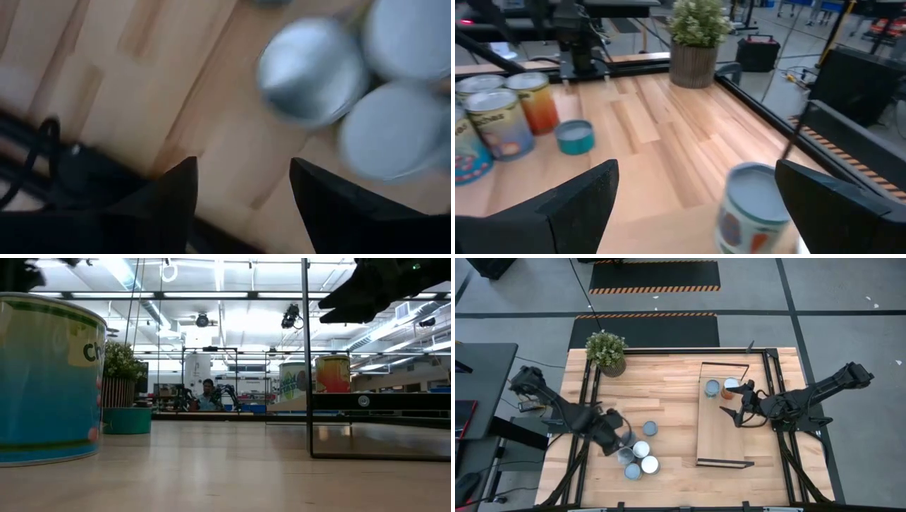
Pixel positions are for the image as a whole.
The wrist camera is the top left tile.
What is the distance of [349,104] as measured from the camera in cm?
15.4

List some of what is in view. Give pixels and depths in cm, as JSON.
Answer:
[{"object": "wooden tabletop", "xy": [141, 84], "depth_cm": 25.1}]

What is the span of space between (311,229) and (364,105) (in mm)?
105

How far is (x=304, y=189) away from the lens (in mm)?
91

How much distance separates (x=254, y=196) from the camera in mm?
277

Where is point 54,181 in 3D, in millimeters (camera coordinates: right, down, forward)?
(-194, 58, 254)

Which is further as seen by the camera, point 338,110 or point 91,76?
point 91,76

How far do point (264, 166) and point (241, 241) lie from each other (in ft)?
0.345

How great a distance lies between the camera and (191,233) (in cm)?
26.8

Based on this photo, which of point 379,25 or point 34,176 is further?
point 34,176

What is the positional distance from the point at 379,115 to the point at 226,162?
0.163 metres

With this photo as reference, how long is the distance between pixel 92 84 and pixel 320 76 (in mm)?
236

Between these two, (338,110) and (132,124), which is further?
(132,124)

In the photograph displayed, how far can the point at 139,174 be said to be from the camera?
0.896ft

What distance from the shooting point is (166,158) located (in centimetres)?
26.9

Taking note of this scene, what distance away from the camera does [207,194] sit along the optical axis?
10.95 inches

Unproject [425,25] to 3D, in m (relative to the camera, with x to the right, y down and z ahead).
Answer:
(0.121, -0.063, 0.138)

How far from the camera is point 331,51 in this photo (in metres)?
0.145
